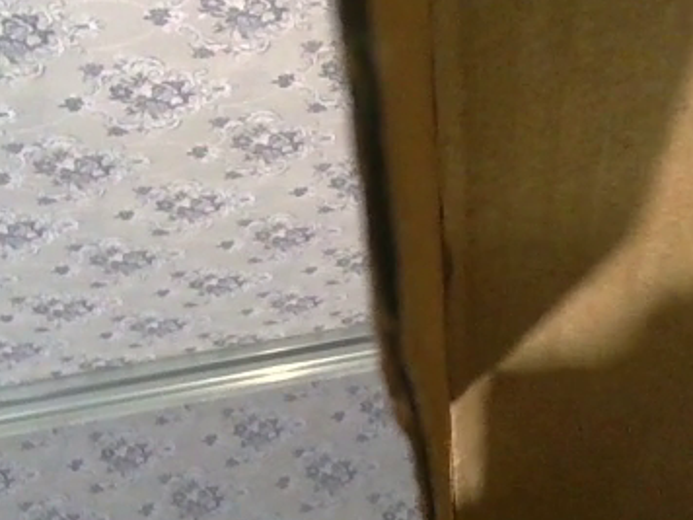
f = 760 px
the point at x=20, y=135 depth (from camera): 506mm
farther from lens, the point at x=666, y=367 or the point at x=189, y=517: The point at x=189, y=517
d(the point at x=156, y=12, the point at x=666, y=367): 404mm
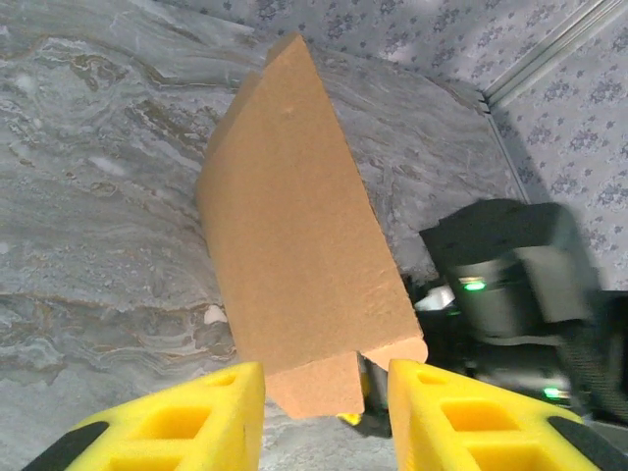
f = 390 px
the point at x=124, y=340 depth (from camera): 321mm
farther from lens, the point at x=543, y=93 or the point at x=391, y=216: The point at x=543, y=93
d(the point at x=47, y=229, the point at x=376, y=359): 298mm
